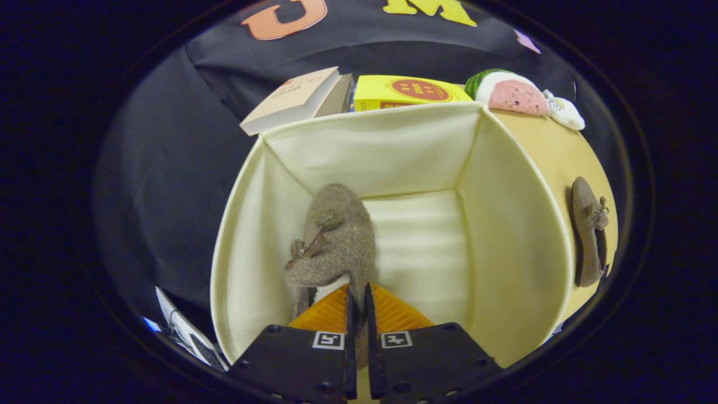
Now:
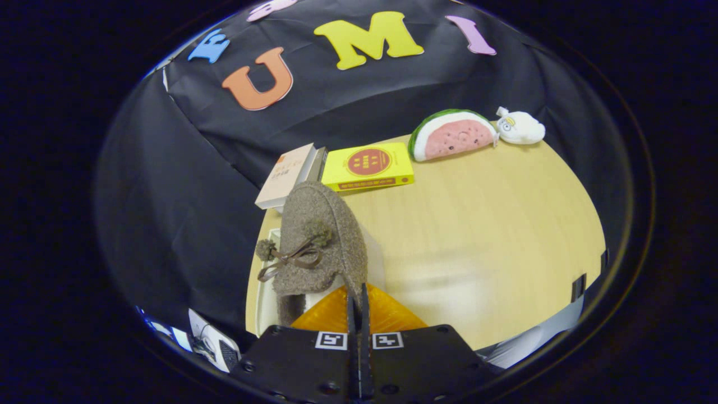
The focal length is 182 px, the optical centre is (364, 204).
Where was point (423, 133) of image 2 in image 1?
[490, 79]
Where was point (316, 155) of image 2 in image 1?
[341, 78]
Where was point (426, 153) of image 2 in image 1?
[491, 99]
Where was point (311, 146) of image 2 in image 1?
[334, 69]
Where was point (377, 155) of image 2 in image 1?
[430, 87]
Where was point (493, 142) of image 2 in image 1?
[541, 116]
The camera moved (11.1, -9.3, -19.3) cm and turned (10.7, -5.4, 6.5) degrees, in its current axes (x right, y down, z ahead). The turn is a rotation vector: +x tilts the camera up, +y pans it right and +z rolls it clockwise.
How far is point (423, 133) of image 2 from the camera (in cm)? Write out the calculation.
Match in image 1: (490, 79)
Lens distortion: too large to triangulate
Estimated depth ≈ 47.1 cm
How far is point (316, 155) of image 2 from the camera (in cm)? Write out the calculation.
Match in image 1: (341, 78)
Lens distortion: too large to triangulate
Estimated depth ≈ 62.3 cm
